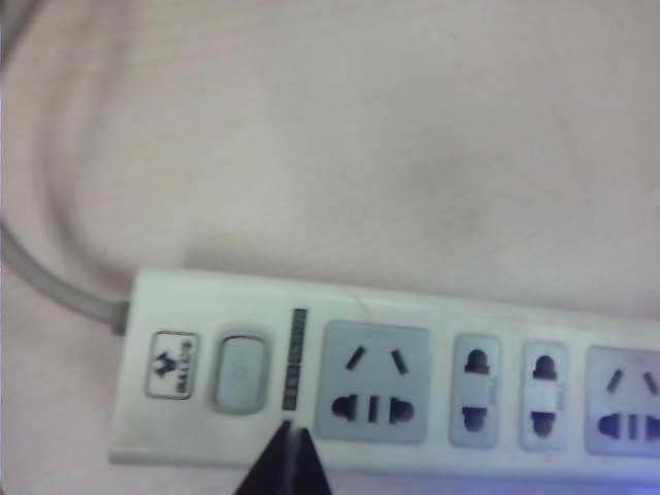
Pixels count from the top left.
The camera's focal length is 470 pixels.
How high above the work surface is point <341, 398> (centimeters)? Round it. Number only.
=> 4
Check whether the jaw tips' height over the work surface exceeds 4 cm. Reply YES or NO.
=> YES
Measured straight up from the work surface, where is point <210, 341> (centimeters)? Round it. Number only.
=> 4
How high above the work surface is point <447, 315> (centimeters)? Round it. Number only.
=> 4
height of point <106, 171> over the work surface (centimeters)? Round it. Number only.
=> 0
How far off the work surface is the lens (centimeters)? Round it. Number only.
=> 18
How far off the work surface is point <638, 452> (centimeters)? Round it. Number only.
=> 4
